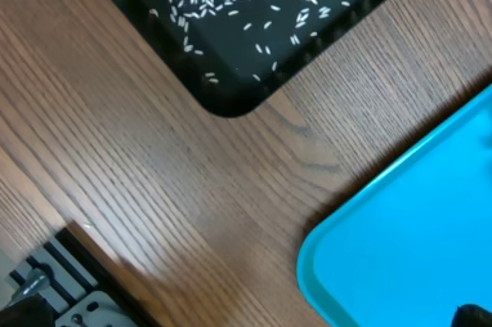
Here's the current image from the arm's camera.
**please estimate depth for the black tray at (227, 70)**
About 11.9 inches from the camera.

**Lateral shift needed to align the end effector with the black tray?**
About 0.7 inches left.

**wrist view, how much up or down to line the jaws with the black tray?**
You need 0.2 inches up.

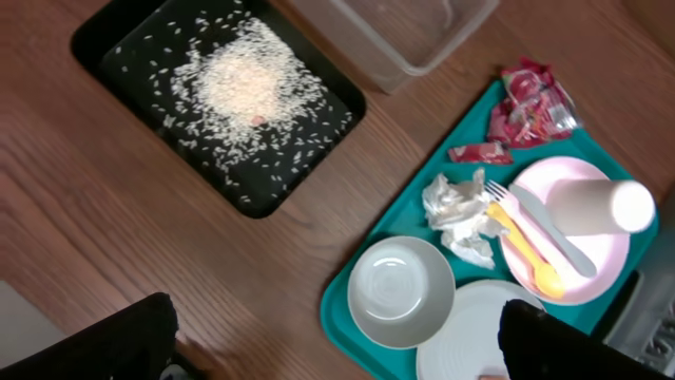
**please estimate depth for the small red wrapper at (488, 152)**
About 16.4 inches from the camera.

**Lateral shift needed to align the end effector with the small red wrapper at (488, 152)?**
About 7.2 inches right.

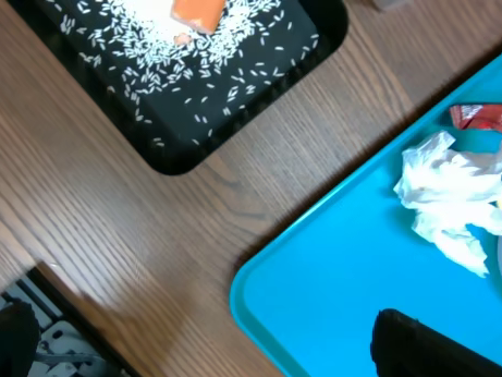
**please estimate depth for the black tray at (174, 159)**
About 12.4 inches from the camera.

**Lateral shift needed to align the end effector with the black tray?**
About 1.1 inches left.

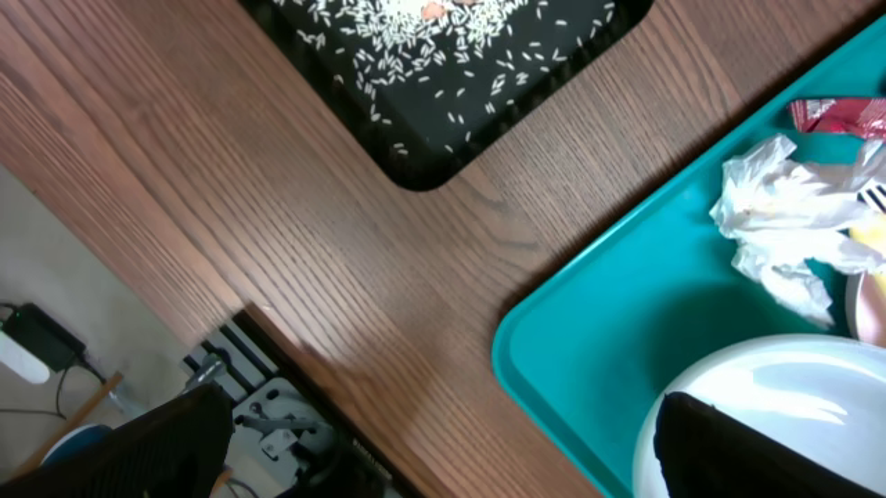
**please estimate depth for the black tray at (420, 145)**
About 11.9 inches from the camera.

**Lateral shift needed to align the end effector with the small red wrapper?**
About 10.1 inches right.

